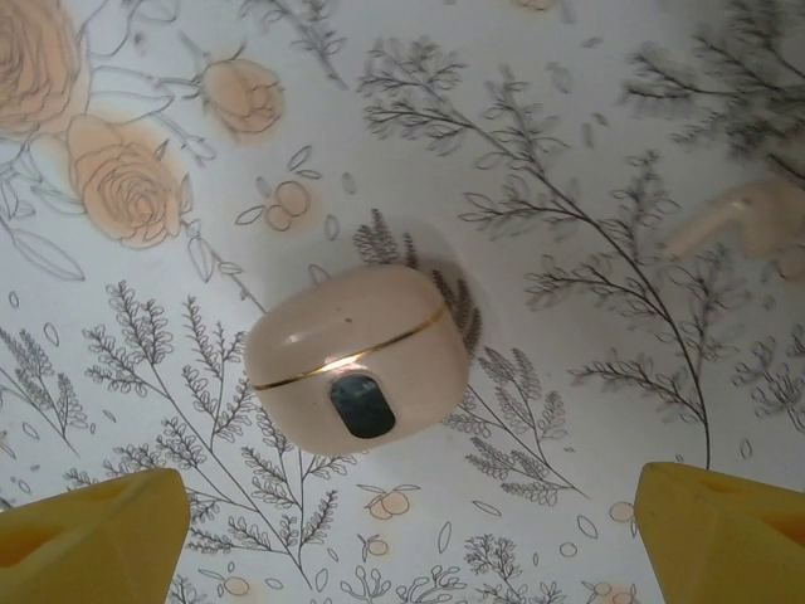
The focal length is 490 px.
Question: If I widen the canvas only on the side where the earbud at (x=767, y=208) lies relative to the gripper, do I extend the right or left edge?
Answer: right

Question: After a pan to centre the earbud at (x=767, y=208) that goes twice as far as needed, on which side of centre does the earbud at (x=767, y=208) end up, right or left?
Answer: left

